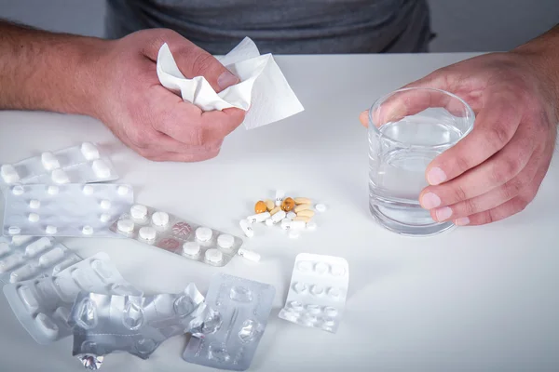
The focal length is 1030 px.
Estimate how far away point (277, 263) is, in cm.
69.9
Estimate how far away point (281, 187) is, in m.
0.764
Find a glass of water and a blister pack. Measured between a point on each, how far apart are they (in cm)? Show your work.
Glass of water: at (411, 153), depth ≈ 69.5 cm
Blister pack: at (132, 321), depth ≈ 64.4 cm
Gap across the image ≈ 21.0 cm
Depth gap = 69.5 - 64.4 = 5.1 cm
Distance = sqrt(gap across the image^2 + depth gap^2) = sqrt(21.0^2 + 5.1^2) = 21.6 cm
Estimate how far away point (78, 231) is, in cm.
71.8
